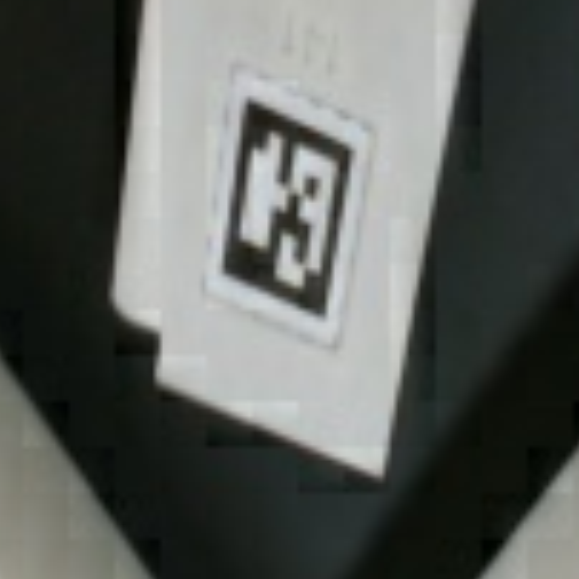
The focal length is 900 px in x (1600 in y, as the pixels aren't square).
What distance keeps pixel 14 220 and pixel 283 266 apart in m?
0.054

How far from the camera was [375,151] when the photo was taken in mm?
156

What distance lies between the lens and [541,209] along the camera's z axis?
16.9 cm

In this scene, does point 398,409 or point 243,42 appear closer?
point 243,42

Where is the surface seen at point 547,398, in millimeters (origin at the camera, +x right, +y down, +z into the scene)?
(51, 12, 178)

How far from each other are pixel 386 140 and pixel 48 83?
0.064 metres

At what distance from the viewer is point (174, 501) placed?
189 mm

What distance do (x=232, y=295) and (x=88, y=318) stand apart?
3.3 cm

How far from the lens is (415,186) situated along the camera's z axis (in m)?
0.157

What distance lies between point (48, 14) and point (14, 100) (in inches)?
0.47

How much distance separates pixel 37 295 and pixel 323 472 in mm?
60

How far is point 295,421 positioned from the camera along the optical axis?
170 mm

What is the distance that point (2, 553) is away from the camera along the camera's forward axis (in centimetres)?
16.4

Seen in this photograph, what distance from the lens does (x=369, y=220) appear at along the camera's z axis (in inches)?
6.25

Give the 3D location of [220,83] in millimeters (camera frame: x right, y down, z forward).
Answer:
(-12, -20, 155)

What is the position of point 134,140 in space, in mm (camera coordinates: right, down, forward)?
(-27, -15, 158)

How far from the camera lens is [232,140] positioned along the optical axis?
0.515ft

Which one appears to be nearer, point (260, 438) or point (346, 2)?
point (346, 2)

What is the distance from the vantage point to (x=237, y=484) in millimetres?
187
